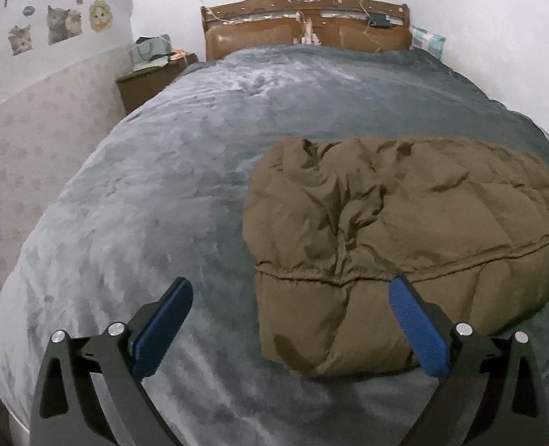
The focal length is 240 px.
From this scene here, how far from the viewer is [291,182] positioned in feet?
0.68

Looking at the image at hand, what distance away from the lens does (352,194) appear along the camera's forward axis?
21.4 cm

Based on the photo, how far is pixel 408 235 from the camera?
0.597ft

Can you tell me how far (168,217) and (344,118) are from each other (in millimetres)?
477

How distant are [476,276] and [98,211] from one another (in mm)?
533

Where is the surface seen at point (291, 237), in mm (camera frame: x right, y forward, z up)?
(13, 176, -11)

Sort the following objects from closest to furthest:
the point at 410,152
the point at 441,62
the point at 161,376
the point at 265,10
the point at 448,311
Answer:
the point at 448,311
the point at 161,376
the point at 410,152
the point at 441,62
the point at 265,10

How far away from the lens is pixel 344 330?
0.486 feet

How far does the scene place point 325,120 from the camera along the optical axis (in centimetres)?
54.7

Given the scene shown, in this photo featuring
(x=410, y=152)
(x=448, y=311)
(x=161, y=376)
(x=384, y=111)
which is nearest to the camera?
(x=448, y=311)

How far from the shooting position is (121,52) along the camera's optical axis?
1.34 meters

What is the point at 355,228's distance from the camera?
198 mm

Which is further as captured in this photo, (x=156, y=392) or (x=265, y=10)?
(x=265, y=10)

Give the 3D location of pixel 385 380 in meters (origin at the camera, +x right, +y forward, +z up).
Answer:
(0.096, 0.164, -0.143)

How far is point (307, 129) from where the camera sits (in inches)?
20.12

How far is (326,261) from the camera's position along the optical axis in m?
0.17

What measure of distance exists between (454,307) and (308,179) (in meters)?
0.17

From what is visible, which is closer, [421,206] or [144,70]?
[421,206]

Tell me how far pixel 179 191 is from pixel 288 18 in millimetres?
1877

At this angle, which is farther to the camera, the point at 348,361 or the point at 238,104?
the point at 238,104

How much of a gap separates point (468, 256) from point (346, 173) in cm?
13.9

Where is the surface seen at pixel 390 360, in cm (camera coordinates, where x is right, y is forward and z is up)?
(8.6, 14.6, -10.7)

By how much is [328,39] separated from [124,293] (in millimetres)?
2028
